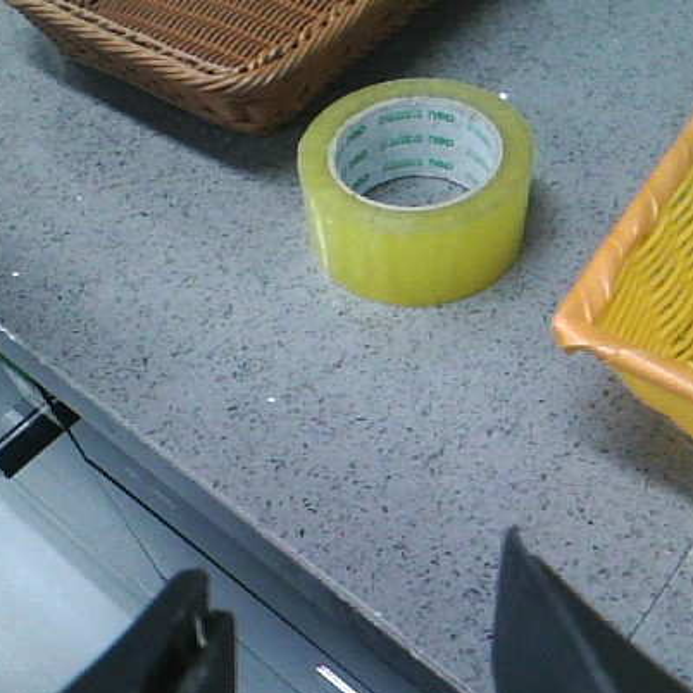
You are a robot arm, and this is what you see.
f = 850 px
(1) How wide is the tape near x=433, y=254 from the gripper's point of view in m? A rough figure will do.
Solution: About 0.10 m.
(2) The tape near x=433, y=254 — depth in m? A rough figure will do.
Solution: 0.38 m from the camera.
